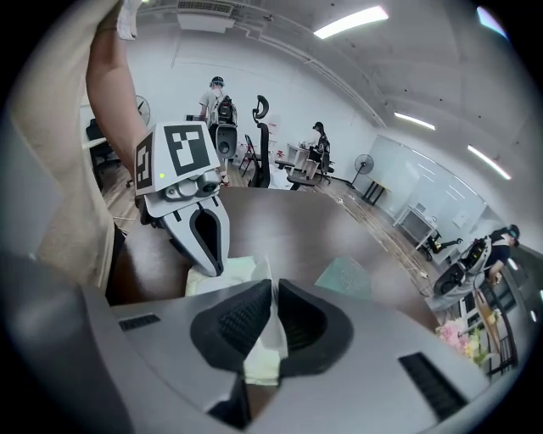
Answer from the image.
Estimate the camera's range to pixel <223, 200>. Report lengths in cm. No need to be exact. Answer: About 40 cm.
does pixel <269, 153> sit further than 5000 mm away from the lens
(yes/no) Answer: No.
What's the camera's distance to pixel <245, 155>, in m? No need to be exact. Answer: About 2.64 m.
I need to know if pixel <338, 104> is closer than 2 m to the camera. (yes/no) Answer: No.
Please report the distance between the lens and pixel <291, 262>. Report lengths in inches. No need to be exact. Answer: About 11 in.
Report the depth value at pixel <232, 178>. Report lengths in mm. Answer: About 2327 mm.
